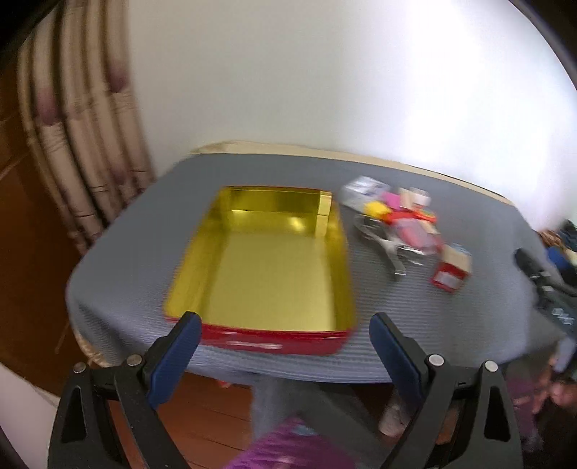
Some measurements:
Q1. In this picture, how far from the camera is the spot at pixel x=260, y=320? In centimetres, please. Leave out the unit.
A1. 25.0

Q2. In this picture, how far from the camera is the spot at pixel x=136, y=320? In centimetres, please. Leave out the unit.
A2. 23.7

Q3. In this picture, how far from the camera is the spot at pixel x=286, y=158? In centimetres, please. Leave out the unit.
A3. 57.0

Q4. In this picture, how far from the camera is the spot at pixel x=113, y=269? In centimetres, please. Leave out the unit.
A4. 29.4

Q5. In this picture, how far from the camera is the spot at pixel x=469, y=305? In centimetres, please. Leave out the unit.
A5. 24.5

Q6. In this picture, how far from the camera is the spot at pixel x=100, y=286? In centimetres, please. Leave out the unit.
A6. 26.9

